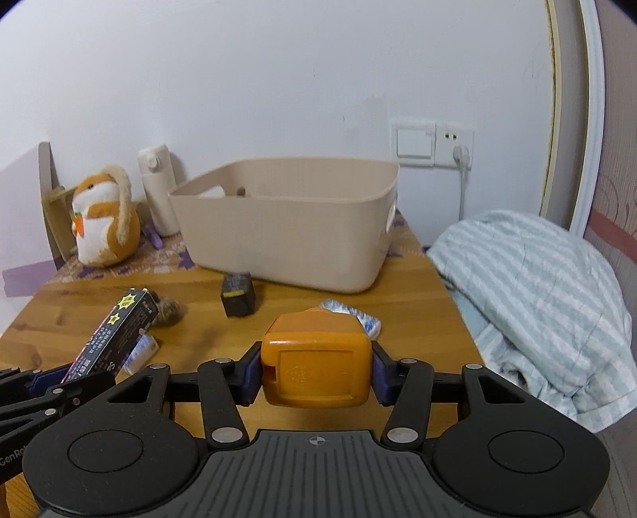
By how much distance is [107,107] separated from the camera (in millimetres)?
433

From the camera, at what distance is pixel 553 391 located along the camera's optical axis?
0.250 m

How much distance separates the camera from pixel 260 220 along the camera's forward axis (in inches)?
12.13

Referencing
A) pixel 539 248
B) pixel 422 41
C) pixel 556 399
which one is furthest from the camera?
pixel 422 41

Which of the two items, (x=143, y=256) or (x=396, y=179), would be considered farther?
(x=143, y=256)

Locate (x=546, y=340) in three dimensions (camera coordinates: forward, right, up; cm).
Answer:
(26.0, 26.4, -6.9)

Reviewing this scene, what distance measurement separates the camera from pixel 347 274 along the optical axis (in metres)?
0.319

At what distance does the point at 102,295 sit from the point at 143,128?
0.341m

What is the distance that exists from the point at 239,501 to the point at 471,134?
0.633 metres

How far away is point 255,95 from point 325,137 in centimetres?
15.3

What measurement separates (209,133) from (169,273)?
0.277 meters

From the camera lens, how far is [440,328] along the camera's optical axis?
288 millimetres

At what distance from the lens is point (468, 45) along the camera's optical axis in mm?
374

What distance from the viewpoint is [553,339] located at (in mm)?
254

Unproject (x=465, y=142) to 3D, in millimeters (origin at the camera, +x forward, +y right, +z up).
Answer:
(486, 294, 269)

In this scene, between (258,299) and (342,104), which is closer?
(258,299)

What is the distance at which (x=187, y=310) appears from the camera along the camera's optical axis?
0.340 metres

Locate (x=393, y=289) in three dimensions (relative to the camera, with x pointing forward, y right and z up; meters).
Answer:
(0.349, 0.094, -0.011)

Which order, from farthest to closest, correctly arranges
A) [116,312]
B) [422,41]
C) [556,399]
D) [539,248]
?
[422,41] → [539,248] → [556,399] → [116,312]

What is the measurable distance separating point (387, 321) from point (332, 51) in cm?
45.5

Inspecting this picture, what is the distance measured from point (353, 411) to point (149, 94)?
2.045 ft

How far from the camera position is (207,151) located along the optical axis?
0.509 m

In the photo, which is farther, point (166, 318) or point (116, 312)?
point (166, 318)
